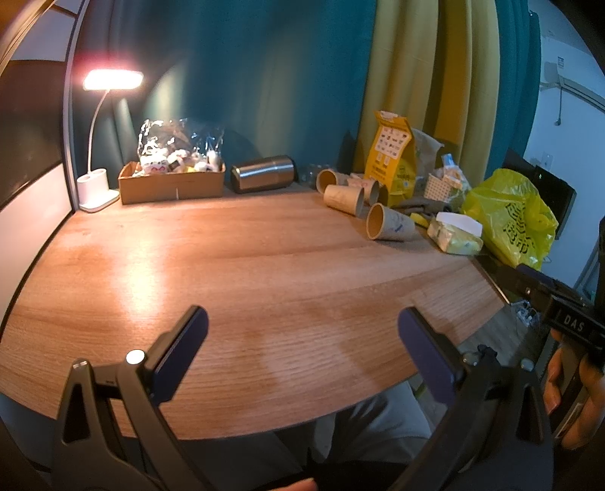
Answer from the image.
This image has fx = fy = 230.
between point (107, 304) and the wooden table located at (227, 264) which is further from camera wooden table located at (227, 264)
Of point (182, 325) and point (228, 410), which has the smaller depth? point (182, 325)
Is point (483, 270) less than 20 centimetres from the camera? (Y/N) N
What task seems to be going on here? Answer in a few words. Unclear; gripper held over a mostly clear tabletop
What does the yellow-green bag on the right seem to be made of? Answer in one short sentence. It seems to be made of thin plastic.
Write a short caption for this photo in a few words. Gripper view of a lamplit desk with items along the back
